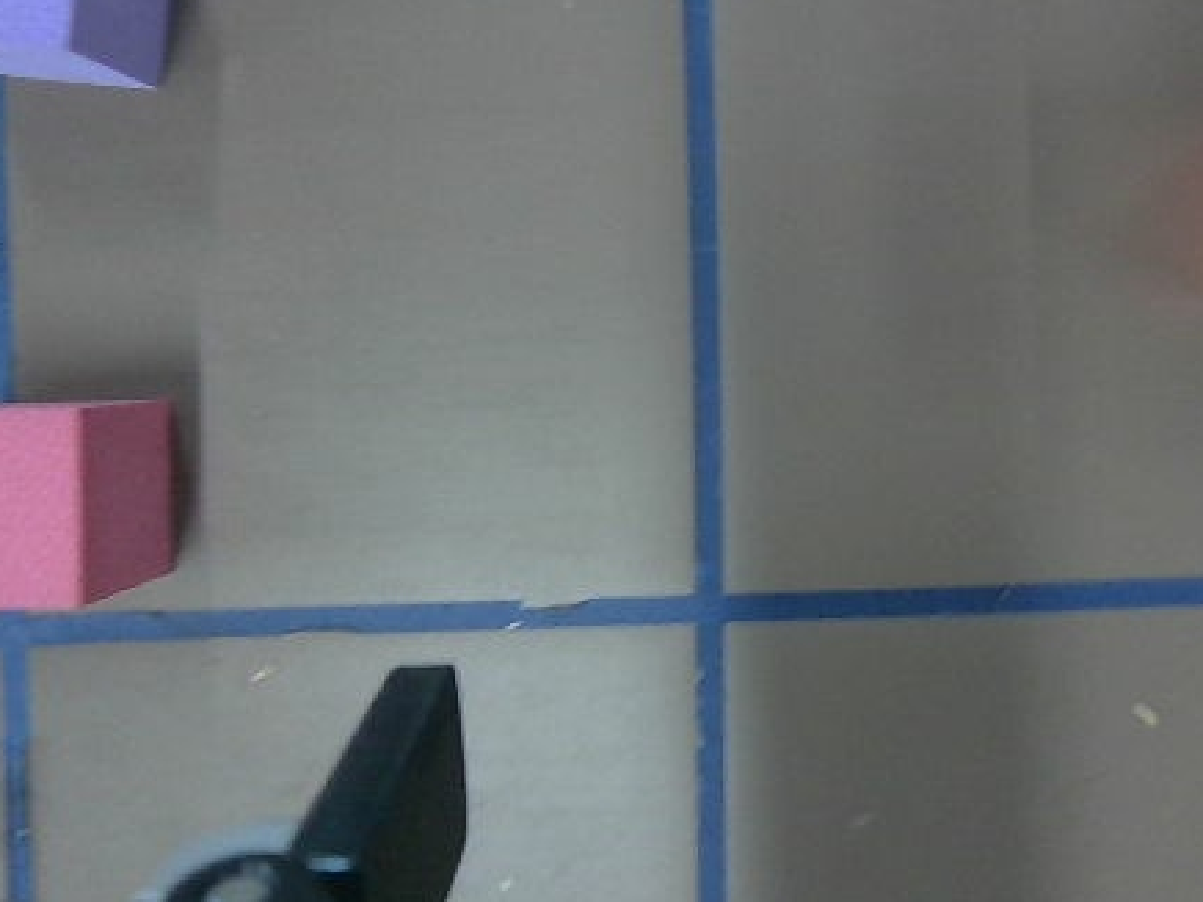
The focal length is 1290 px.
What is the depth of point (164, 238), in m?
0.439
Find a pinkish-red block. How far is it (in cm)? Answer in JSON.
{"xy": [28, 506], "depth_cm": 38.2}
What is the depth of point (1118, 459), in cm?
43.7
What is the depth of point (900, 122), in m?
0.434
